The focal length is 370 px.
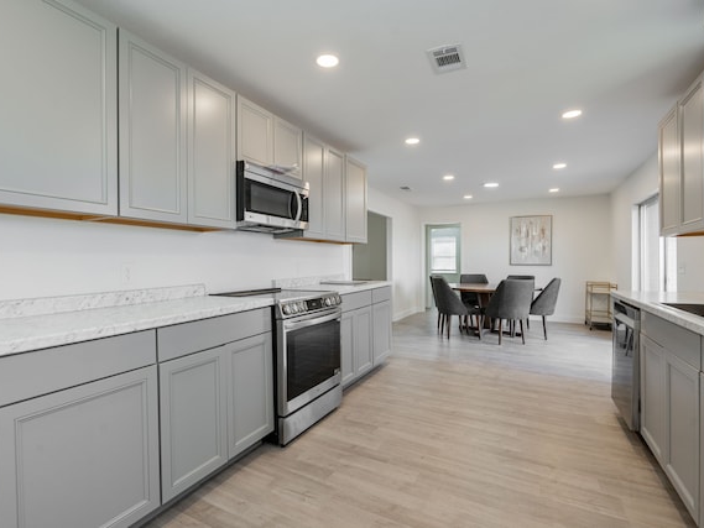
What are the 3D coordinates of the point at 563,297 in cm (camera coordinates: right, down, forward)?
(400, 63, 711)

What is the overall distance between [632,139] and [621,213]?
2.58 metres

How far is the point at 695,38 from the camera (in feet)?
6.90

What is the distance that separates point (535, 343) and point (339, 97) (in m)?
4.35

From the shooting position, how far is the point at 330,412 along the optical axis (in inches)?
112

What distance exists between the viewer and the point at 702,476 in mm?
1507

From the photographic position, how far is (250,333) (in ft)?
7.03

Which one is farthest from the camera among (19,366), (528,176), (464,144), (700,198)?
(528,176)

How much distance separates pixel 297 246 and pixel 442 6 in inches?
95.5

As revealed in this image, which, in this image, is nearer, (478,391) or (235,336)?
(235,336)

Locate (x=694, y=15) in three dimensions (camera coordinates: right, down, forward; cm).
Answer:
(172, -125, 190)

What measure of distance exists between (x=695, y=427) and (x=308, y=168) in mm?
2888

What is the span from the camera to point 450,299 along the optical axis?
541 centimetres

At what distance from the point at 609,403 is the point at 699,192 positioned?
1.81 metres

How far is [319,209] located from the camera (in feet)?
11.1

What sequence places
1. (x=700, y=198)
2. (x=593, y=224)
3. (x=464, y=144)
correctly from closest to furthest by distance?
1. (x=700, y=198)
2. (x=464, y=144)
3. (x=593, y=224)

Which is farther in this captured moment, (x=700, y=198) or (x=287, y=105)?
(x=287, y=105)

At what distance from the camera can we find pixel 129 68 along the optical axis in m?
1.80

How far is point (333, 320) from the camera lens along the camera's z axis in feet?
9.48

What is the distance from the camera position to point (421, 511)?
1.75 meters

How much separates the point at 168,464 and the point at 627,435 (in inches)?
111

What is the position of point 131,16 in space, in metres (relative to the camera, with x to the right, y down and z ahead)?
(-1.12, -1.26, 1.84)
